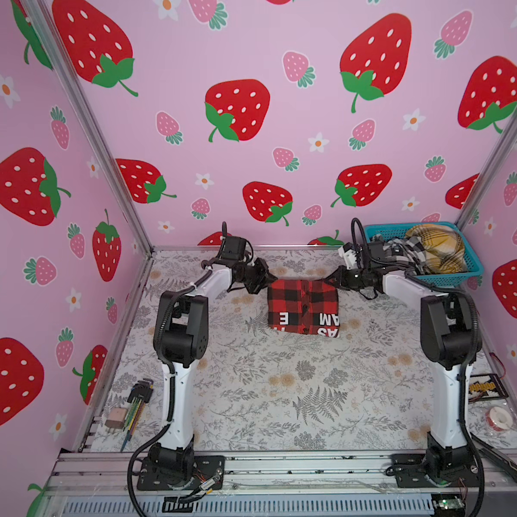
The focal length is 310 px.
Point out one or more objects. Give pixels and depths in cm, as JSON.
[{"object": "clear tape roll", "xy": [498, 418], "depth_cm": 82.6}, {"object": "aluminium base rail", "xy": [252, 474], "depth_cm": 76.6}, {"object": "white black plaid shirt", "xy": [408, 251], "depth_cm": 110.0}, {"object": "yellow plaid shirt", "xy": [445, 248], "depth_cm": 108.6}, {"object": "black flat bracket", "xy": [501, 461], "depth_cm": 75.8}, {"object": "small tools bundle", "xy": [141, 394], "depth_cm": 85.3}]
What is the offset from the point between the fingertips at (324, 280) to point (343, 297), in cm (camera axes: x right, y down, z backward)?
7.1, 5.8, -5.4
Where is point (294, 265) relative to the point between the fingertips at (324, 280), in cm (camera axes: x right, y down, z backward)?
-9.3, -5.6, -14.7
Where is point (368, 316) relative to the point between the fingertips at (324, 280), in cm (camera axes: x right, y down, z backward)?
14.6, 11.8, -0.6
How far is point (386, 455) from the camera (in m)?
0.791
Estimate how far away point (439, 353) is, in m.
0.585
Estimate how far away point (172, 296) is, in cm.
61.8
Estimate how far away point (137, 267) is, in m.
1.221
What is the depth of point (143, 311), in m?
1.053
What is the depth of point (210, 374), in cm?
91.4
